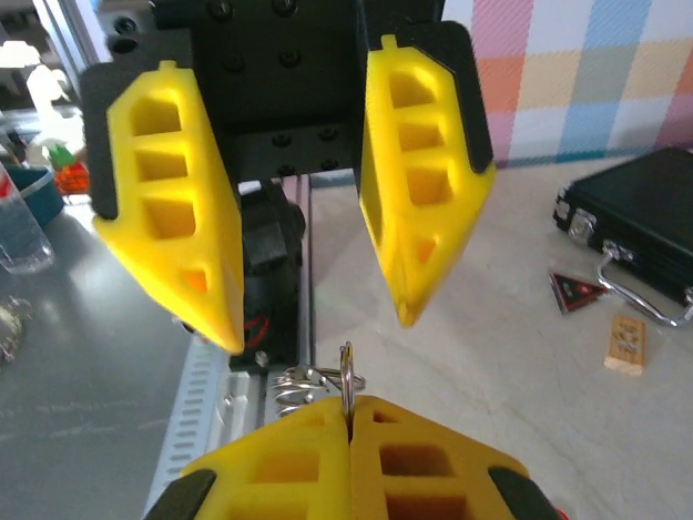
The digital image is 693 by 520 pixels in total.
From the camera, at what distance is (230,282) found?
0.313ft

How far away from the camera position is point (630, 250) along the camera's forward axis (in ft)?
1.57

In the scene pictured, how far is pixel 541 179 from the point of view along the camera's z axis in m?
0.68

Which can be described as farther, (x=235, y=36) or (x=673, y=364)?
(x=673, y=364)

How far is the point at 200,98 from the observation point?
0.10 meters

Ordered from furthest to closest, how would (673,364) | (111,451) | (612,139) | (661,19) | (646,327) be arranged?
(612,139) > (661,19) > (646,327) > (673,364) > (111,451)

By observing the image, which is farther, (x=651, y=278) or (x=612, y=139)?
(x=612, y=139)

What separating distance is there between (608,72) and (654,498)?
629 mm

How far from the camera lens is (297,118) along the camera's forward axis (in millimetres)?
141

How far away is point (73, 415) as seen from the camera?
0.41 meters

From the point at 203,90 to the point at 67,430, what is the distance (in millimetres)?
415

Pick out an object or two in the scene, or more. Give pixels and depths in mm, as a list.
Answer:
- dark triangular tag [576, 291]: 476 mm
- tan rectangular tag [625, 342]: 410 mm

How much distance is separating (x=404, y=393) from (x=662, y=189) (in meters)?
0.40

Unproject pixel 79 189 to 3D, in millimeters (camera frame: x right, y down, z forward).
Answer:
(-481, -128, 773)

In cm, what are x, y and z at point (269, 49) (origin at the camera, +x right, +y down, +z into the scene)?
(-2.1, -5.9, 12.0)

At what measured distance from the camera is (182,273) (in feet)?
0.29

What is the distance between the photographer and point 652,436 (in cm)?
35.2

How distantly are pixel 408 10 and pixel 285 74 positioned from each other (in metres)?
0.04
